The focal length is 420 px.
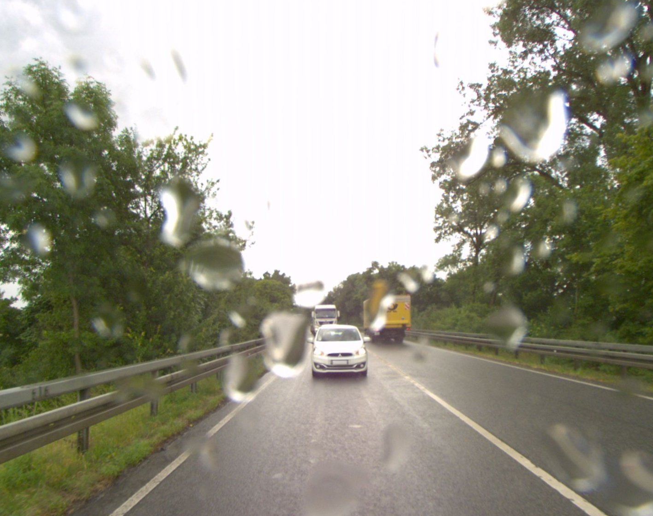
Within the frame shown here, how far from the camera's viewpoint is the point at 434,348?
76.1 ft

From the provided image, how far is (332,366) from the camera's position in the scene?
11.3m

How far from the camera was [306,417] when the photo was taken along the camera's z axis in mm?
6975

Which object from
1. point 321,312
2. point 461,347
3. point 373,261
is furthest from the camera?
point 373,261

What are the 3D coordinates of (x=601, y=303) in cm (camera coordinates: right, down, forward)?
(1108, 186, 1682)

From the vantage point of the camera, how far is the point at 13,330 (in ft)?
65.0

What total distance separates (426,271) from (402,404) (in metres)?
47.1

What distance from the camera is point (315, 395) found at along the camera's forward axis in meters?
9.22

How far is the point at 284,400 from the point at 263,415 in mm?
1397

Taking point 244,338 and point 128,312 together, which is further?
point 244,338

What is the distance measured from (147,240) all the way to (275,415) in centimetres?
910

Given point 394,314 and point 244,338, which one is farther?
point 394,314

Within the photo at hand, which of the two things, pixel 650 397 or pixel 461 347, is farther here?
pixel 461 347

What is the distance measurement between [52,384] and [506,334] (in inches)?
727

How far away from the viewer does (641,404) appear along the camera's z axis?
743cm

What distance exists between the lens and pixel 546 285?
20785 millimetres

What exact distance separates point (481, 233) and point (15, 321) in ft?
150

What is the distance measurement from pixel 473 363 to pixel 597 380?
477 centimetres

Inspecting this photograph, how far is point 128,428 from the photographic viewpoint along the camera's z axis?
20.5ft

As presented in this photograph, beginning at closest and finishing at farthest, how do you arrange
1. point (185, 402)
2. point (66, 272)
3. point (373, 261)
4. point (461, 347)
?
point (185, 402) < point (66, 272) < point (461, 347) < point (373, 261)

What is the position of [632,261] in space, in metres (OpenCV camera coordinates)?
(8.56, 0.15, 11.85)

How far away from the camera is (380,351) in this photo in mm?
22120

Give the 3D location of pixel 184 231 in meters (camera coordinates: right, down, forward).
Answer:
(-6.19, -1.06, 18.91)
